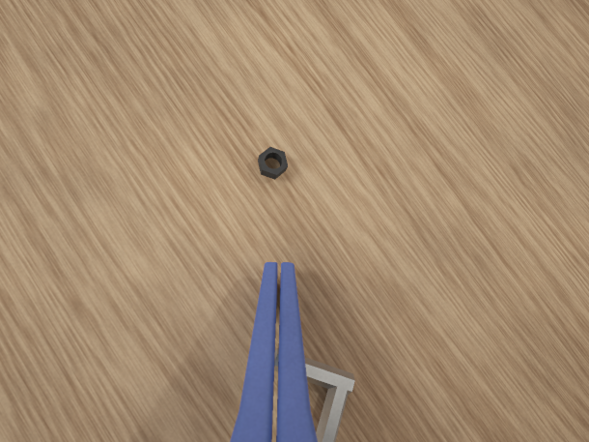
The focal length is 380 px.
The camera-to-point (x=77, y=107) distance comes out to 5.2 inches.
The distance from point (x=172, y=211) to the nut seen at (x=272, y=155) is 1.6 inches.
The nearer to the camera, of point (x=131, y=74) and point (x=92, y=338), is point (x=92, y=338).
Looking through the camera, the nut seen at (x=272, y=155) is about 5.5 inches away.
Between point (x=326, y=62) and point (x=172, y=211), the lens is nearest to point (x=172, y=211).
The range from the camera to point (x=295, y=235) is 5.4 inches.
